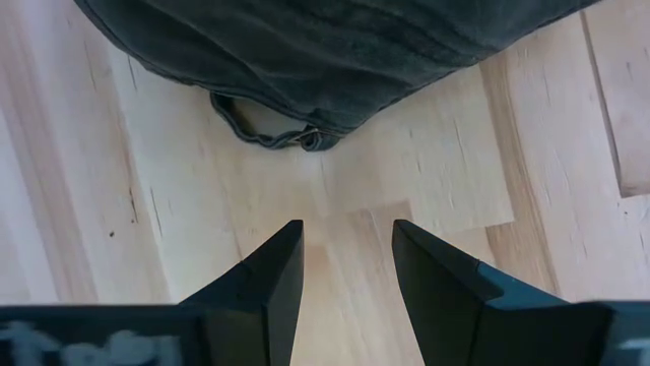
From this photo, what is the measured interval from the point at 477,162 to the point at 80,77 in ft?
0.693

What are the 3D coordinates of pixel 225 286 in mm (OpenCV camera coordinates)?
(-19, 20, 64)

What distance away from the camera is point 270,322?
62 millimetres

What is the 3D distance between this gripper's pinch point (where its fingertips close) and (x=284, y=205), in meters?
0.063

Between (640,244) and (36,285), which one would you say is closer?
(640,244)

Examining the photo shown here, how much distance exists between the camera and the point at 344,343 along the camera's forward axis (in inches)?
6.45

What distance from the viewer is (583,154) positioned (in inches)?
5.55

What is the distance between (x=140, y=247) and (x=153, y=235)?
11mm

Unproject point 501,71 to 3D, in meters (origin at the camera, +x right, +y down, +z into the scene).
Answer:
(0.078, -0.050, 0.144)

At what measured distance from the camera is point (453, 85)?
0.148 metres

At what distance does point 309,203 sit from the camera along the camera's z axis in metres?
0.162

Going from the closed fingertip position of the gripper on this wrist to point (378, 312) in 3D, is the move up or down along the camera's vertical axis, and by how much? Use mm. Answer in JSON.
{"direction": "down", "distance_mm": 44}

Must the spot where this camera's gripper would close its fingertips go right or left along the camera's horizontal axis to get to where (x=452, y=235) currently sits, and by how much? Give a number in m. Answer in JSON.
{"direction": "right", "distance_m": 0.049}

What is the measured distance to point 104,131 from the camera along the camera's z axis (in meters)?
0.178

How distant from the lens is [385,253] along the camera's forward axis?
0.517 ft

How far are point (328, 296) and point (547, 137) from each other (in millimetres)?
124

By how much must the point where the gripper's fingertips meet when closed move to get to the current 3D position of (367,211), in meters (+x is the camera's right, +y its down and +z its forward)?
(0.010, -0.005, 0.048)

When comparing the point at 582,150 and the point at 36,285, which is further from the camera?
the point at 36,285

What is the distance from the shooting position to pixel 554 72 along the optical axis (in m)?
0.141

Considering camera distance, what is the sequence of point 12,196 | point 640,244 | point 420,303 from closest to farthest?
point 420,303 < point 640,244 < point 12,196

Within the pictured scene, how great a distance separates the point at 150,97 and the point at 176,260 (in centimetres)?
8.8

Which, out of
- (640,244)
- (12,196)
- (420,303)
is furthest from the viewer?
(12,196)

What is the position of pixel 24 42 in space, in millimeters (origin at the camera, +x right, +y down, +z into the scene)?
(-168, -80, 183)

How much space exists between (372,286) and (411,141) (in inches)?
2.82

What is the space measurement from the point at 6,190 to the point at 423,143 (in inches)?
9.29

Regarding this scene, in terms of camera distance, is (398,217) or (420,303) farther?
(398,217)

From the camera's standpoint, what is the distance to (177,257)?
17.6cm
